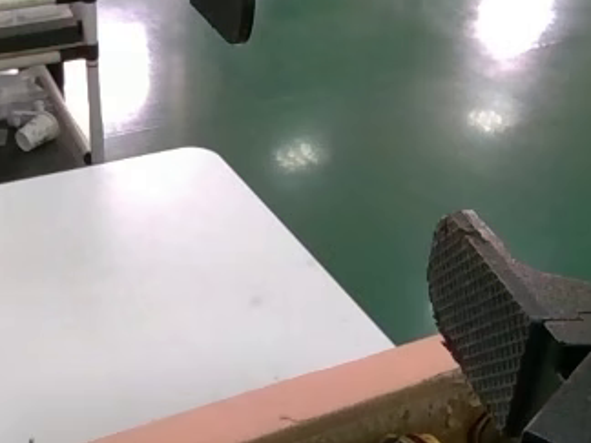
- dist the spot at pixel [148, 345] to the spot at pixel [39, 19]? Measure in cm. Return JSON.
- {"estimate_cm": 76.5}
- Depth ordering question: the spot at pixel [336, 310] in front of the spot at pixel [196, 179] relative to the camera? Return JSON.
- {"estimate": true}
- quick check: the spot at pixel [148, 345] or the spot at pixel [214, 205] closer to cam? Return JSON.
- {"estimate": "spot at pixel [148, 345]"}
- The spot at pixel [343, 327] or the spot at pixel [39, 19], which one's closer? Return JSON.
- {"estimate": "spot at pixel [343, 327]"}
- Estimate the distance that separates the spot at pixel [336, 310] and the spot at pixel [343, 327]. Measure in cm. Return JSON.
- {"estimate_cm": 2.6}
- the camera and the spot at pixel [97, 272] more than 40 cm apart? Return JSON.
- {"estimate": true}
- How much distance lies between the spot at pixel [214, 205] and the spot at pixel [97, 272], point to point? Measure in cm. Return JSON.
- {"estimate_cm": 21.2}
